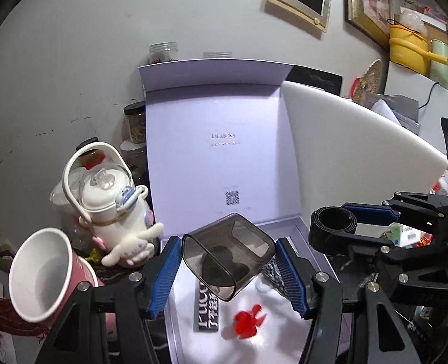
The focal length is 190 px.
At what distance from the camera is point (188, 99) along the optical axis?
0.259 m

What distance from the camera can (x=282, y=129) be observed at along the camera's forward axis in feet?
0.925

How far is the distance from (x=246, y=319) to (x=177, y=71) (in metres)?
0.339

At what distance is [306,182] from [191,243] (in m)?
0.227

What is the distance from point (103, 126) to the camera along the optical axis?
35.5cm

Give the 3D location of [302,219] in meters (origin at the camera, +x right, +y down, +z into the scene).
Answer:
(0.127, 0.061, 0.279)

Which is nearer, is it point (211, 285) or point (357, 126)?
point (211, 285)

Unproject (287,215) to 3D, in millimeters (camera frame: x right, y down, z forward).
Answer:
(101, 52, 281)

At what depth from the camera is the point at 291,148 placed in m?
0.283

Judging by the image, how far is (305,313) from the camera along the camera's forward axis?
57 millimetres

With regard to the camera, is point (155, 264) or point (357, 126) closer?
point (155, 264)

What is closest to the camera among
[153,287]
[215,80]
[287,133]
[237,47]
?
[153,287]

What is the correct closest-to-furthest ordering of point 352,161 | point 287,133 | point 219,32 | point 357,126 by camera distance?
point 357,126
point 352,161
point 287,133
point 219,32

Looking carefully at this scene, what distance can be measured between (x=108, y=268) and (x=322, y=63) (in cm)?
80.0

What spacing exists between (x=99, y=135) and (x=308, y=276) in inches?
18.39

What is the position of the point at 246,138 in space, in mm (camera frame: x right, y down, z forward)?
(32, -65, 271)

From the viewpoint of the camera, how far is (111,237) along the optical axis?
0.195 meters

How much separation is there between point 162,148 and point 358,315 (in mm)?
269

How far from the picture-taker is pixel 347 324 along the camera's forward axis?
15.4 centimetres

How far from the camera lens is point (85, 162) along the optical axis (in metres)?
0.326

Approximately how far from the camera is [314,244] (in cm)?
13.6

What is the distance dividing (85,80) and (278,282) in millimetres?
531

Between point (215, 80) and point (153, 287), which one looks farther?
point (215, 80)
